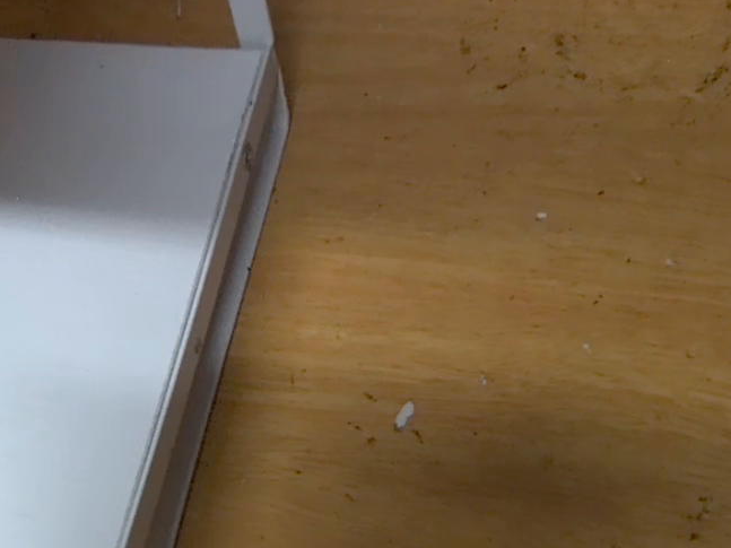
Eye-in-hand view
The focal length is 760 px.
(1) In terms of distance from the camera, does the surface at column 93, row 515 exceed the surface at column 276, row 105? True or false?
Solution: false
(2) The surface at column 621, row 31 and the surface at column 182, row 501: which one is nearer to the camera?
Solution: surface at column 182, row 501
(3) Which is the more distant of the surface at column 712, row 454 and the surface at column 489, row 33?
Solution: surface at column 489, row 33
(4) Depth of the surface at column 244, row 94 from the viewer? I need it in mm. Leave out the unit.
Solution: 234
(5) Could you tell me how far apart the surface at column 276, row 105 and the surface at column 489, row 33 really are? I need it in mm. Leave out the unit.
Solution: 79
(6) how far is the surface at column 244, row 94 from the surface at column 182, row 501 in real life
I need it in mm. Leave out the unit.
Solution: 114
